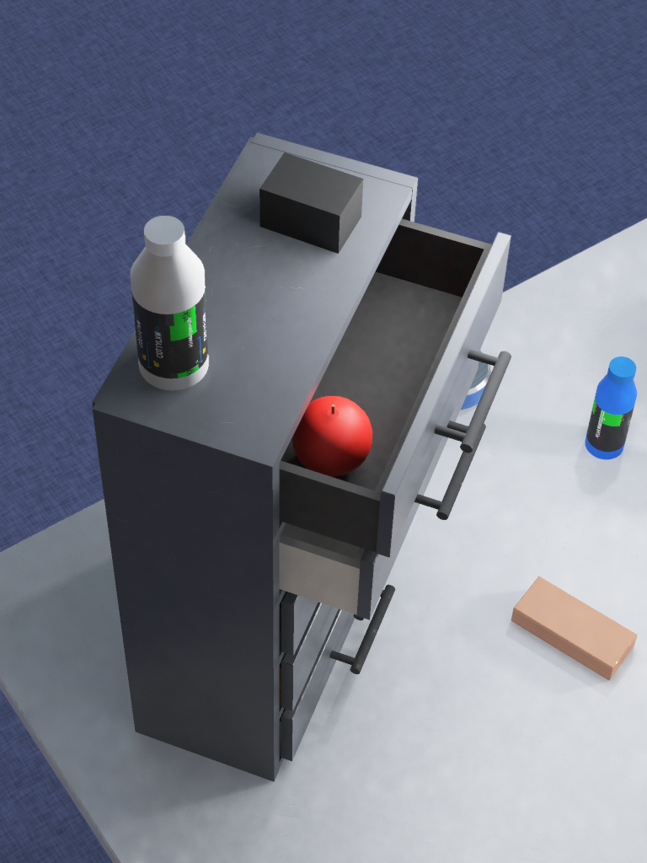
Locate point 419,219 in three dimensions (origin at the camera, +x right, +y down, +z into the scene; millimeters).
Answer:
(193, -423, 3551)

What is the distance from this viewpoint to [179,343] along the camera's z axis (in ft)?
4.538

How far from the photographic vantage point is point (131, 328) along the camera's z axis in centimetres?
336.0

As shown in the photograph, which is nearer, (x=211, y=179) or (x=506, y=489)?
(x=506, y=489)

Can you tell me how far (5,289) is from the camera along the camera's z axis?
3.414 meters

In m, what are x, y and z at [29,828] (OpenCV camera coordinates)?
(-0.451, 0.609, 2.735)

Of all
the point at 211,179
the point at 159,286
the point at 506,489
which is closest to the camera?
the point at 159,286

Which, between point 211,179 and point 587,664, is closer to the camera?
point 587,664

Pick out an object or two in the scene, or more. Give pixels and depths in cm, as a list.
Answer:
- block [311,202]: 149.5 cm

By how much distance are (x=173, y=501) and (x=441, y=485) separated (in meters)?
0.621

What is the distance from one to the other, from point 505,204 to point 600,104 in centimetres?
37.4

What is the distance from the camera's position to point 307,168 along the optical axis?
1521mm

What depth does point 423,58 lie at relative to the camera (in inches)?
151.53

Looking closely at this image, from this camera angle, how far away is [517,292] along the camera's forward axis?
7.290ft

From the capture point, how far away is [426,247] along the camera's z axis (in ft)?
5.244

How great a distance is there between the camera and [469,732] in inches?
72.55

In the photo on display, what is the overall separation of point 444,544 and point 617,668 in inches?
9.37

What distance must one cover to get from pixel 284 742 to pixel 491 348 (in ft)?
2.021
